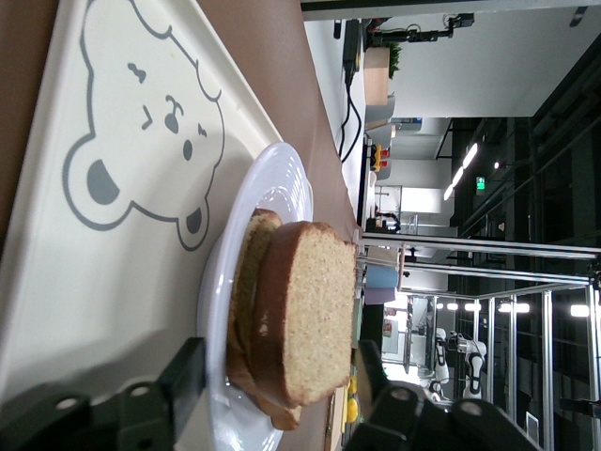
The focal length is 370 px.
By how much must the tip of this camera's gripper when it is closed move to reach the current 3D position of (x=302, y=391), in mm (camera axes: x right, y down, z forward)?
(10, 27, 37)

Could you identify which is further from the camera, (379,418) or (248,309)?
(248,309)

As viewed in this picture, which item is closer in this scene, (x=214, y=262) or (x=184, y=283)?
(x=184, y=283)

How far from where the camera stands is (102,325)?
13.9cm

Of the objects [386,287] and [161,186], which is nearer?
[161,186]

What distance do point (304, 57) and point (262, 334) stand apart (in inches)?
13.94

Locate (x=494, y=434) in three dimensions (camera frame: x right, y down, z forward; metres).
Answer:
(0.049, 0.053, 0.093)

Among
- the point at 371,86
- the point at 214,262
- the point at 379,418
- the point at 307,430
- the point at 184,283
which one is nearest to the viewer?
the point at 379,418

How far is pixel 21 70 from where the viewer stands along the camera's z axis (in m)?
0.105

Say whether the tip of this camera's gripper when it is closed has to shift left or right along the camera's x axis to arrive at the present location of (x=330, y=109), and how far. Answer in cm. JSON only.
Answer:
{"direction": "right", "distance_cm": 5.9}

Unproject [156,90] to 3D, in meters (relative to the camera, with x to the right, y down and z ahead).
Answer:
(-0.066, -0.063, 0.163)

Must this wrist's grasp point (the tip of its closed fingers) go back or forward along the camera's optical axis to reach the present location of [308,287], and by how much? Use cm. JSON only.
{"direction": "forward", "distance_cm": 4.4}

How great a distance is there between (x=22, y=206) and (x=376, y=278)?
1.171 meters

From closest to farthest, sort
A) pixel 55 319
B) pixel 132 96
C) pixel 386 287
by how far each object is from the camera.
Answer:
pixel 55 319 < pixel 132 96 < pixel 386 287

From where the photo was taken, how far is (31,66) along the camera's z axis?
0.352 feet

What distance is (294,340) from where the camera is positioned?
0.625 ft

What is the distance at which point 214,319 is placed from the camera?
153 mm

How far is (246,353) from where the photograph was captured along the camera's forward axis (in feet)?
0.621

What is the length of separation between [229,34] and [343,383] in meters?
0.256

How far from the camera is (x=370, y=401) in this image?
0.122 meters

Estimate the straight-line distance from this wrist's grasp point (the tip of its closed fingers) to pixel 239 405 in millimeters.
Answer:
77

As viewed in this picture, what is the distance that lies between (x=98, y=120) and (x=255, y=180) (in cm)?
7.7

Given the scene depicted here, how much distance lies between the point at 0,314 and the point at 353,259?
0.243 m

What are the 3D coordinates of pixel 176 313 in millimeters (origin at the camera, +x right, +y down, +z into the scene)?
(-67, 44, 190)

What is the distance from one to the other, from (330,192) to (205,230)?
48.7 centimetres

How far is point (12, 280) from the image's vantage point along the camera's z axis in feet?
0.340

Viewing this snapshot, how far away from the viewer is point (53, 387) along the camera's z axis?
0.120 m
